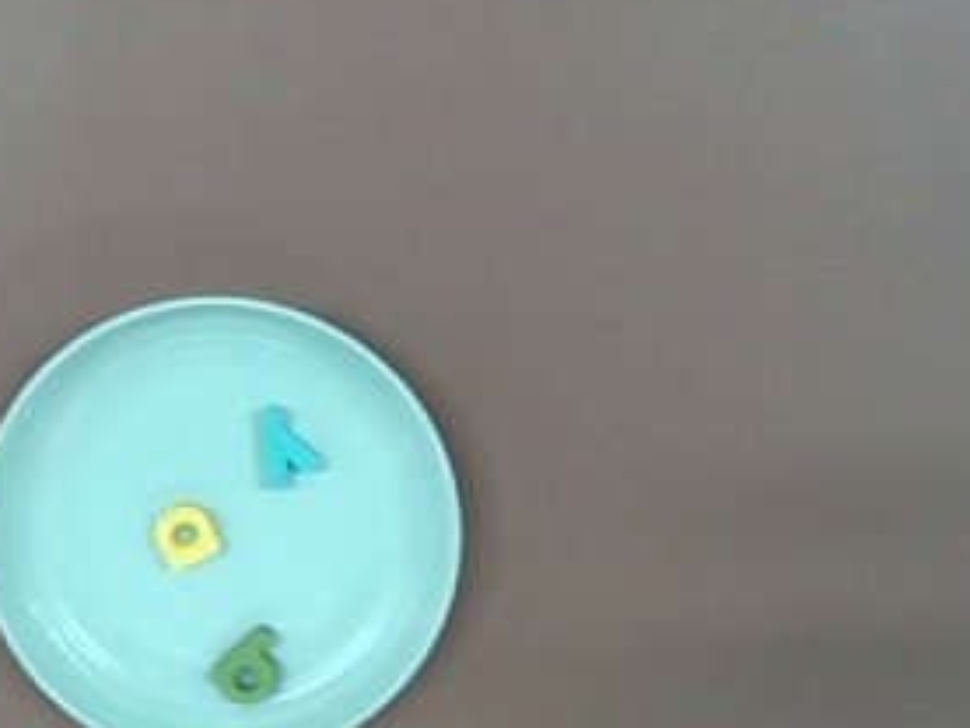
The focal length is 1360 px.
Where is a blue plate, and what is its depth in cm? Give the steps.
Pixel: (253, 428)
Opposite edges: (50, 362), (387, 698)
Apparent size = √((387 - 50)² + (698 - 362)²) = 476 px
Physical size ≈ 19.8 cm
Depth = focal length × physical size / apparent size = 1360 × 19.8 / 476 = 56.6 cm
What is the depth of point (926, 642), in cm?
57.9
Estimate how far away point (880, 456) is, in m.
0.567
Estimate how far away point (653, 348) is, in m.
0.563
